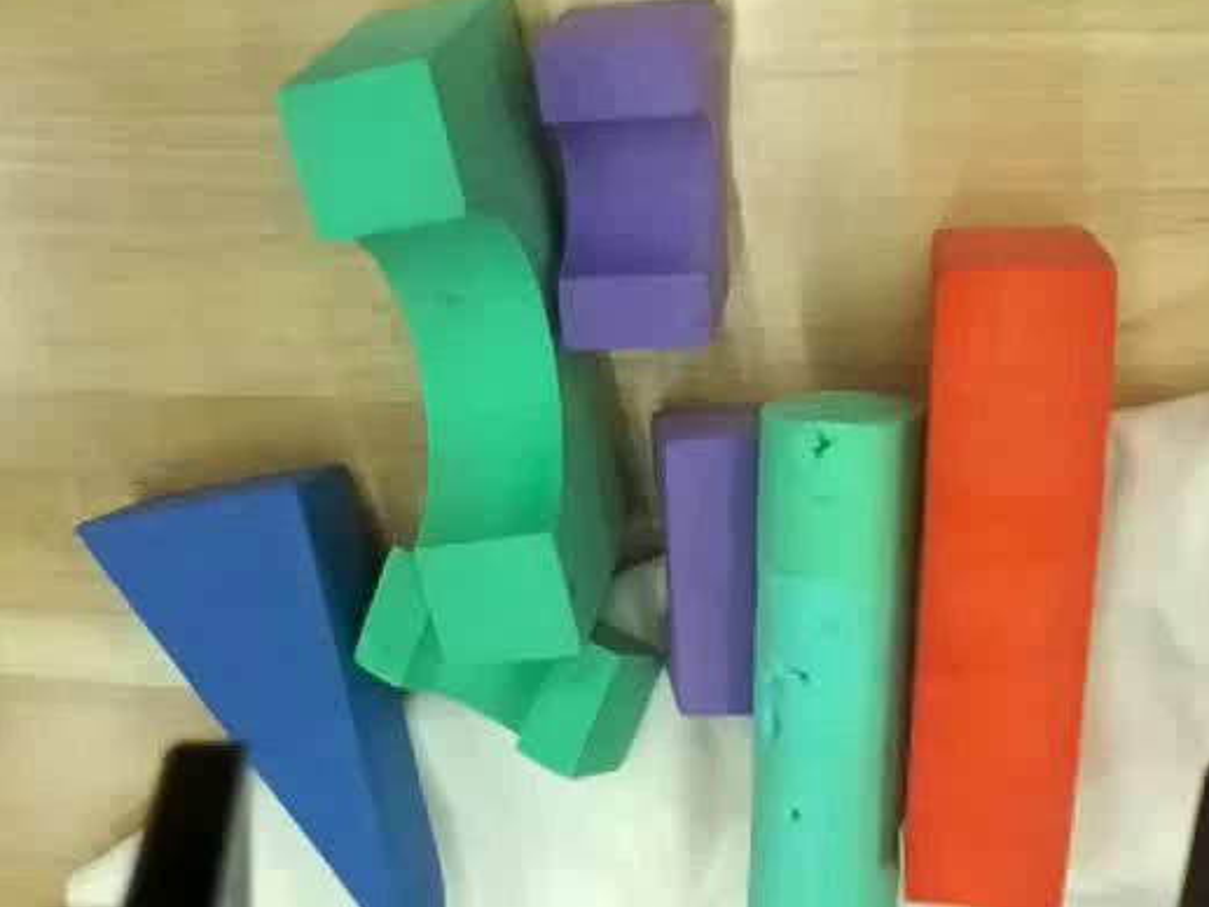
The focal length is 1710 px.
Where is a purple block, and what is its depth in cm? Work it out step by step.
Position in the image: (705, 442)
Edge pixels: (705, 410), (705, 714)
Size in the image = 714 − 410 = 304 px
Real size ≈ 8.1 cm
Distance from the camera = focal length × real size / size in the image = 1710 × 8.1 / 304 = 45.6 cm
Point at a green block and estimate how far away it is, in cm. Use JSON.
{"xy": [415, 150], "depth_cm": 37.2}
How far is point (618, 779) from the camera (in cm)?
50.9
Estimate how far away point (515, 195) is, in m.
0.40
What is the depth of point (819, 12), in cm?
41.0
